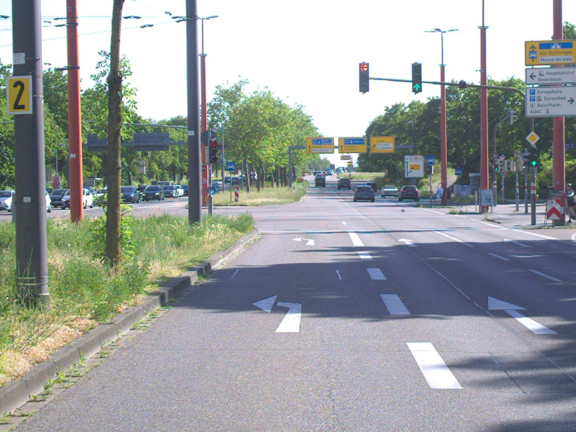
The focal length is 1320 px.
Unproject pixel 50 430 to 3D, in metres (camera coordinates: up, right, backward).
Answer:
(-1.34, -1.50, -8.37)

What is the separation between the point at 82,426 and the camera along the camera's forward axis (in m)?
8.59

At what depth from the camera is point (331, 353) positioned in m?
12.4

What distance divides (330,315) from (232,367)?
494 cm

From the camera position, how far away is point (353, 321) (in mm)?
15392

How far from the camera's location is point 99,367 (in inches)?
442

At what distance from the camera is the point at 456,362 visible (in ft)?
38.9

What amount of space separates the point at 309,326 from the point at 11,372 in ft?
19.0

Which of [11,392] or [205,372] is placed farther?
[205,372]

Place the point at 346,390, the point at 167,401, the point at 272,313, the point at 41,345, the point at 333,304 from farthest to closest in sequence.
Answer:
the point at 333,304 → the point at 272,313 → the point at 41,345 → the point at 346,390 → the point at 167,401

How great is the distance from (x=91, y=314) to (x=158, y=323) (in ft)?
4.77

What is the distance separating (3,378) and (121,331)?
13.6 feet

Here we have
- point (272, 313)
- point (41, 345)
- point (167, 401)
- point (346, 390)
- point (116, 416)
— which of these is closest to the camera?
point (116, 416)

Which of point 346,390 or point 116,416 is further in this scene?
point 346,390

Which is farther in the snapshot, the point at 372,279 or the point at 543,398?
the point at 372,279

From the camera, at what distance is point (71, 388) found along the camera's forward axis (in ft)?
32.7

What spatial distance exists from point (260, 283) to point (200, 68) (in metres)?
12.0

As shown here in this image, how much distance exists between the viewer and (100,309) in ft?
44.7

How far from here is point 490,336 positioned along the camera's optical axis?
46.4 ft

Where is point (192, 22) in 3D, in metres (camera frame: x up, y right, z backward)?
(4.69, -2.32, -32.24)

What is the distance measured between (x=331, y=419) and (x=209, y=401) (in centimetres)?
103

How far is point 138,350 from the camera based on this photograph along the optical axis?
41.1ft

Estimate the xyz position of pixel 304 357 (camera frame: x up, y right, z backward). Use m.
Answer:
(-1.28, 0.16, -12.06)
